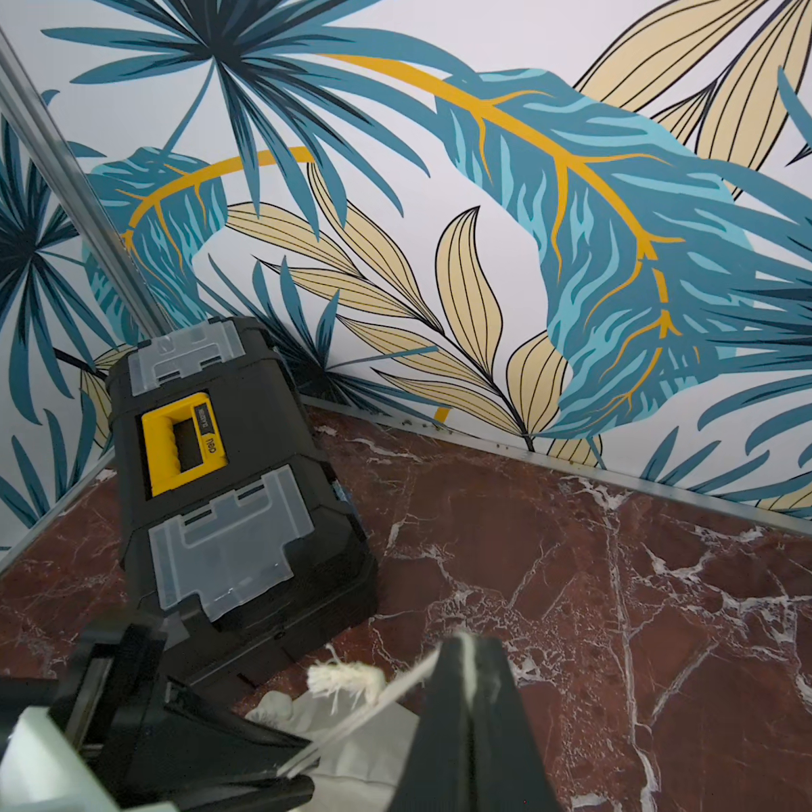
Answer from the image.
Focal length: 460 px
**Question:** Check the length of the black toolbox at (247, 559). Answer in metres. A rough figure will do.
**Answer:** About 0.41m.

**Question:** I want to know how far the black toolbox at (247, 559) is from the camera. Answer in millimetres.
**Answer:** About 400mm.

